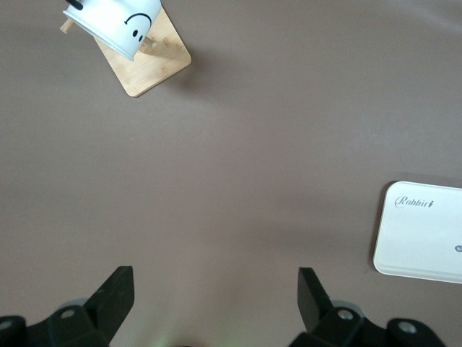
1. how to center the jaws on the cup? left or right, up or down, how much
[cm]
12.7 cm to the left and 23.3 cm up in the end effector's frame.
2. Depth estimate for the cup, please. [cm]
About 33.9 cm.
